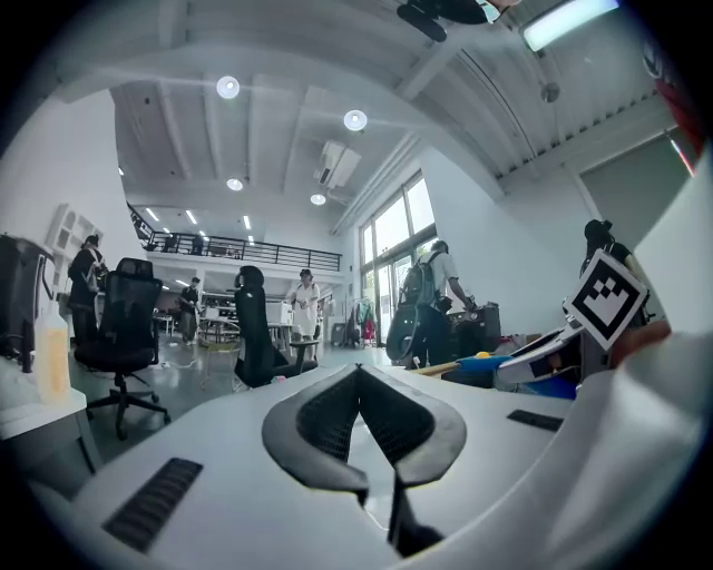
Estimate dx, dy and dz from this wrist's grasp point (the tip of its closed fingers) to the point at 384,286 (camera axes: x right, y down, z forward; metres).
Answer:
(0.844, 0.056, 4.939)

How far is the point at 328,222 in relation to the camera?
7.111m

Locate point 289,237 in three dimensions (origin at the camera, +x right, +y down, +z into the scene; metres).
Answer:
(-2.685, -1.810, 6.344)

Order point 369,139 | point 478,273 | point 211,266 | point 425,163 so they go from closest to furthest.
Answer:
point 478,273 < point 425,163 < point 369,139 < point 211,266

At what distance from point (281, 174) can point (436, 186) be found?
5.463m

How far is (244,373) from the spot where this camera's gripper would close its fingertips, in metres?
1.309

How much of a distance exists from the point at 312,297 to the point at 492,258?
2914mm

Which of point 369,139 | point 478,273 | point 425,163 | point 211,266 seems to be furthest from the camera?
point 211,266

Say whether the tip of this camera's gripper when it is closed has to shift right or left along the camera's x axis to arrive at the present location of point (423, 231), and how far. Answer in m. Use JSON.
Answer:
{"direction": "right", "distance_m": 1.555}

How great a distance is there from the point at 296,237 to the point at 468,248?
5986mm

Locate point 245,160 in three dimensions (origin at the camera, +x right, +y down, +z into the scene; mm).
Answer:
(-3957, -4371, 4601)

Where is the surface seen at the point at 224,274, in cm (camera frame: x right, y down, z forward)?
(-482.0, -31.5, 525.5)

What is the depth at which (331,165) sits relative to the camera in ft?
13.732

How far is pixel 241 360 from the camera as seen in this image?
40.23 inches

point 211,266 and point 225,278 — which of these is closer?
point 211,266

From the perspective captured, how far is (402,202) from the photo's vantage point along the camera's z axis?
4.557 m

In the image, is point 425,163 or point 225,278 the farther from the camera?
point 225,278

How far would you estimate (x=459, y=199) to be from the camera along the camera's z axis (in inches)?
102.59

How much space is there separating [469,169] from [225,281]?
7.825 meters

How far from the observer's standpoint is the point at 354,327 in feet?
17.001

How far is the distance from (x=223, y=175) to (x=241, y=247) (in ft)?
10.149

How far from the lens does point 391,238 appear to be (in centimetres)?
494.7

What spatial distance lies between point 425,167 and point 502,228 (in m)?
2.445

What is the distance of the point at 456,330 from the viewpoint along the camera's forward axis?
1.850 metres

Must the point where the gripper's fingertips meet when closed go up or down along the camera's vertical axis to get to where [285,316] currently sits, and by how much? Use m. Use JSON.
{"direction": "down", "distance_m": 0.371}

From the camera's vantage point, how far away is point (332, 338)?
6.045m

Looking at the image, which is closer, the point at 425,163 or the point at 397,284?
the point at 425,163
